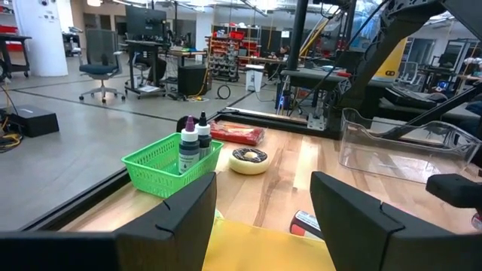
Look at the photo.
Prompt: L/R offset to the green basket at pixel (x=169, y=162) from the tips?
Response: Left by 15.8cm.

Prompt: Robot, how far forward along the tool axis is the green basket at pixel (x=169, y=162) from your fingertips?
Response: 34.5cm.

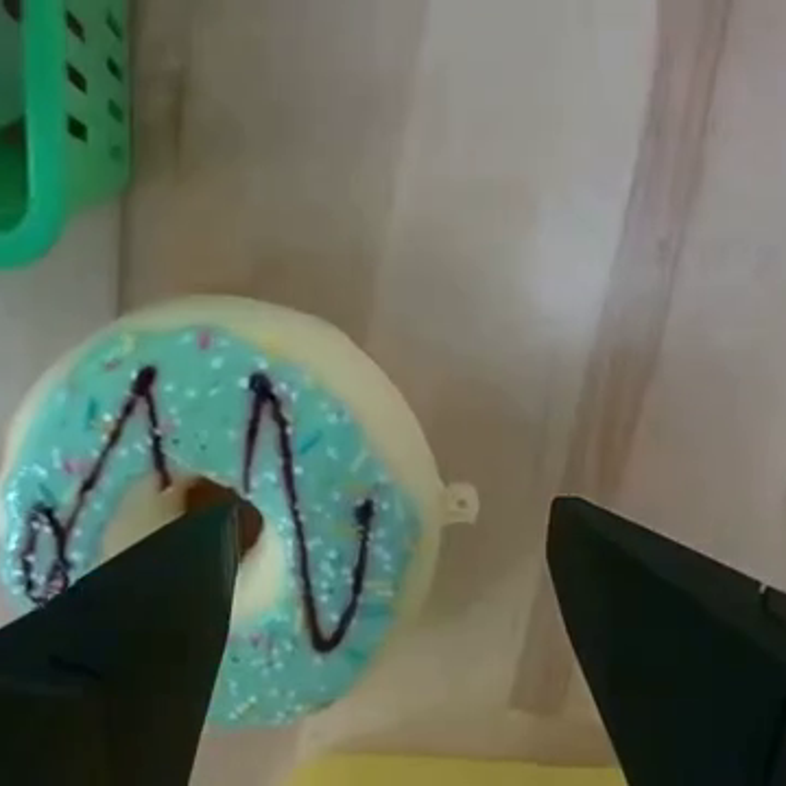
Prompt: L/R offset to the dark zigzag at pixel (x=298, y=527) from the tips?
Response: Left by 1.6cm.

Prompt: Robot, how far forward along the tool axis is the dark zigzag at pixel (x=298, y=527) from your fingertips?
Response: 0.9cm.

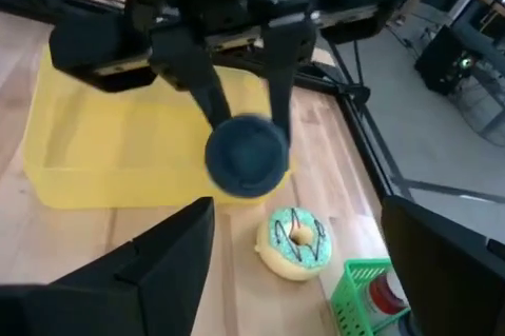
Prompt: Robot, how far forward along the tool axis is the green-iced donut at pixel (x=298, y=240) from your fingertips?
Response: 22.2cm.

